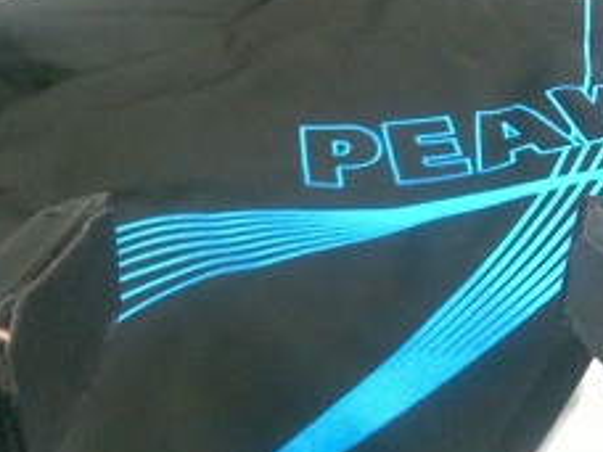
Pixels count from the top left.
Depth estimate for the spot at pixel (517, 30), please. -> About 27.7 centimetres
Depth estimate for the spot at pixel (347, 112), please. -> About 24.9 centimetres
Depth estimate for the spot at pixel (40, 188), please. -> About 23.3 centimetres
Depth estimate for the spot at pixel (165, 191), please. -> About 22.9 centimetres
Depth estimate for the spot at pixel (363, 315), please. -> About 18.6 centimetres
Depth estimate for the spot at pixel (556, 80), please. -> About 25.2 centimetres
